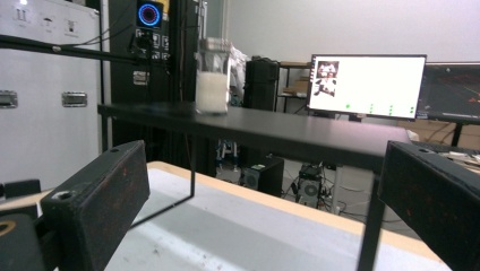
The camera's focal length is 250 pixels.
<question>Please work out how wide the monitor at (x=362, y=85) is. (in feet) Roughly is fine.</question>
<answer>~1 foot.</answer>
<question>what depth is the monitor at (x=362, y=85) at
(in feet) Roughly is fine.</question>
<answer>~5 feet.</answer>
